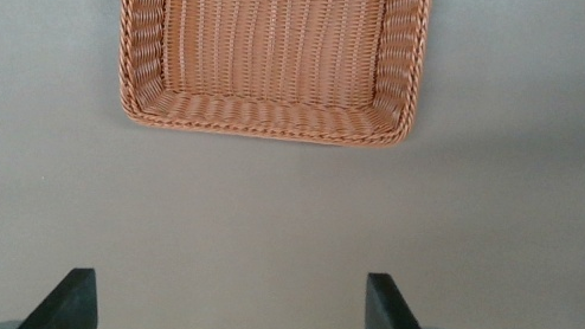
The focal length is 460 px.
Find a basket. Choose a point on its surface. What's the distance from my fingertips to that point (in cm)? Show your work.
Where the fingertips would meet: pixel (231, 298), depth ≈ 16.4 cm
Basket: pixel (269, 25), depth ≈ 51.4 cm
Forward = object depth - fingertip depth = 51.4 - 16.4 = 35.0 cm
Right of the fingertips ≈ 2.0 cm
Down from the fingertips ≈ -17.3 cm
Total distance = √(forward² + right² + down²) = √(35.0² + 2.0² + (-17.3)²) = 39.1 cm
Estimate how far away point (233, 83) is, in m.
0.529
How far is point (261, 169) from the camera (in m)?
0.548
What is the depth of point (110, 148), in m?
0.545
